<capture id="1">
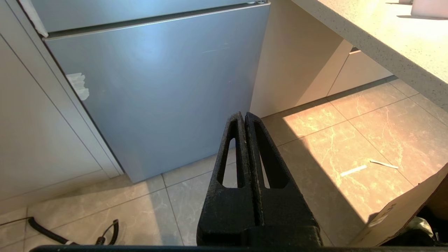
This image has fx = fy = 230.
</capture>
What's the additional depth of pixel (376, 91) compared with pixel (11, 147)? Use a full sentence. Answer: The distance from the camera to pixel (376, 91) exceeds that to pixel (11, 147) by 87.1 cm.
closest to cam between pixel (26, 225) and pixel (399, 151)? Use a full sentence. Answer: Comparing how far pixel (26, 225) and pixel (399, 151) are from the camera, the nearer is pixel (26, 225).
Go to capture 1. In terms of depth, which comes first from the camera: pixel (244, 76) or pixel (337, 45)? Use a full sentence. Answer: Measured from the camera, the closer of pixel (244, 76) and pixel (337, 45) is pixel (244, 76).
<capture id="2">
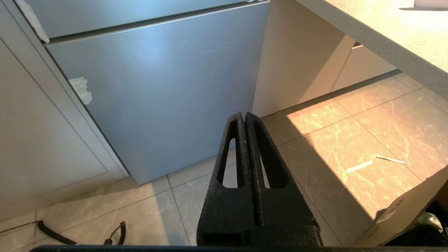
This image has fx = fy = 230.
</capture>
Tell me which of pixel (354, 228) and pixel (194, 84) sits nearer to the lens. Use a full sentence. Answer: Between pixel (354, 228) and pixel (194, 84), the one that comes first in depth is pixel (194, 84).
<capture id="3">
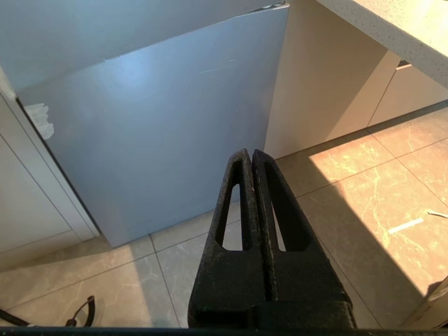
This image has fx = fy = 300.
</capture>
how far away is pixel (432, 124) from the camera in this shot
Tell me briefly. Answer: The picture puts pixel (432, 124) at a depth of 159.5 cm.
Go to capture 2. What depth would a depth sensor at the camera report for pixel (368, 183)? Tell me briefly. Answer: In camera coordinates, pixel (368, 183) has a depth of 118.5 cm.
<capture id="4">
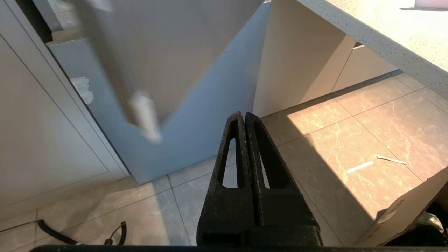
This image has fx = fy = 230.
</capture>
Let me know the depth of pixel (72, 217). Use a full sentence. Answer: Relative to the camera, pixel (72, 217) sits at a depth of 105.4 cm.
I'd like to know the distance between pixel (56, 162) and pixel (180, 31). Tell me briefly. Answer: Between pixel (56, 162) and pixel (180, 31), the distance is 73.9 cm.
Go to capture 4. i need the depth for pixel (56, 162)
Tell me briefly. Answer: Measured from the camera, pixel (56, 162) is 89.8 cm away.
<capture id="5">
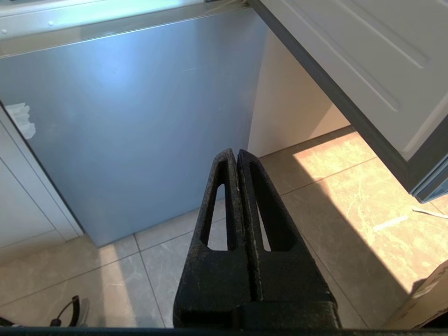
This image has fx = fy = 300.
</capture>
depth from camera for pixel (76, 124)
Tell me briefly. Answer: The distance from the camera to pixel (76, 124) is 69.2 cm.
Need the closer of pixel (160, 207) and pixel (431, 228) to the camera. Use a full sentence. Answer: Of pixel (160, 207) and pixel (431, 228), nearest the camera position is pixel (160, 207).
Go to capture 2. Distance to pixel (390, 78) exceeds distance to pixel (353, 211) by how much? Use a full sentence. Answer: Pixel (390, 78) is farther from the camera than pixel (353, 211) by 57.9 cm.
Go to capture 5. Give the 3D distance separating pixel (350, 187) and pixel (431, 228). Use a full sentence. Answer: Measured point to point, pixel (350, 187) and pixel (431, 228) are 35.6 cm apart.
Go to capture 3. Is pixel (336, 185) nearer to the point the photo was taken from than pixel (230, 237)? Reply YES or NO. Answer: NO
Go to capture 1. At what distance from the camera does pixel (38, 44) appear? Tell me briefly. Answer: The picture puts pixel (38, 44) at a depth of 59.2 cm.
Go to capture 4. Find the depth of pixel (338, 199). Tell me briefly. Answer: Pixel (338, 199) sits 113.3 cm from the camera.
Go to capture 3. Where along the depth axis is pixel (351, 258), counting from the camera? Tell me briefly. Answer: The distance from the camera to pixel (351, 258) is 115.3 cm.
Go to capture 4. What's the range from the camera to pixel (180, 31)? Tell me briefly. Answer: The scene depth at pixel (180, 31) is 63.9 cm.
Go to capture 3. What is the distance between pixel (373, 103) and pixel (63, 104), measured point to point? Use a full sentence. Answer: In the real scene, pixel (373, 103) and pixel (63, 104) are separated by 122.3 cm, point to point.
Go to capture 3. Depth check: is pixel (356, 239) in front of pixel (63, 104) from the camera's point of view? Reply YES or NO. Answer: NO
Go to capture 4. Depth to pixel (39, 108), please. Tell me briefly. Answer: In camera coordinates, pixel (39, 108) has a depth of 70.8 cm.
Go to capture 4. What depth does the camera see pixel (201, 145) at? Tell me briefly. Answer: The distance from the camera to pixel (201, 145) is 110.7 cm.
